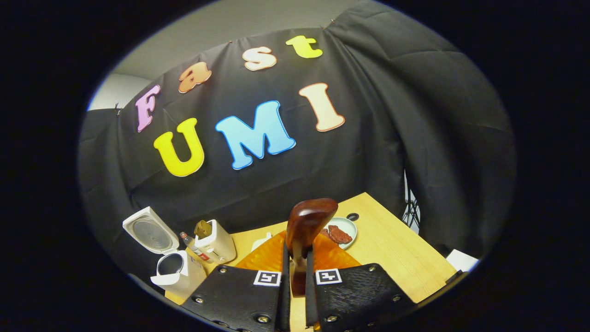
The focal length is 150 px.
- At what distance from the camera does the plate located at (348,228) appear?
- 0.474 metres
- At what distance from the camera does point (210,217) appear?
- 0.700 metres
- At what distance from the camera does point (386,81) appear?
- 0.493 metres
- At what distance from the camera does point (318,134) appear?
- 0.714 metres
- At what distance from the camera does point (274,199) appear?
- 0.750 metres
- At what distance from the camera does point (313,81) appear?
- 0.651 metres
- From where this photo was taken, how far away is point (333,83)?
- 0.653 metres
